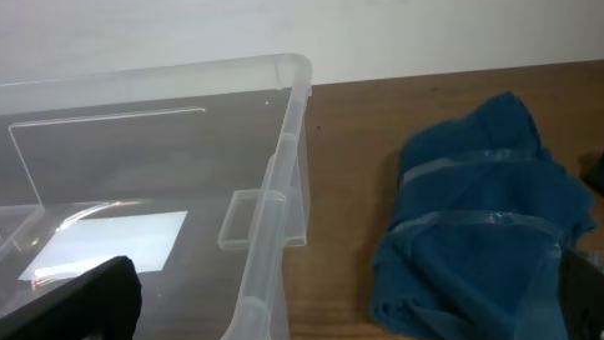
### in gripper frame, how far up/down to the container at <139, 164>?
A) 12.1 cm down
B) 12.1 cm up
A)

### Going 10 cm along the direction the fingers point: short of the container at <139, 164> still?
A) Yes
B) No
A)

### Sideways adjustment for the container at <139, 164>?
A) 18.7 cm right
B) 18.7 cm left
B)

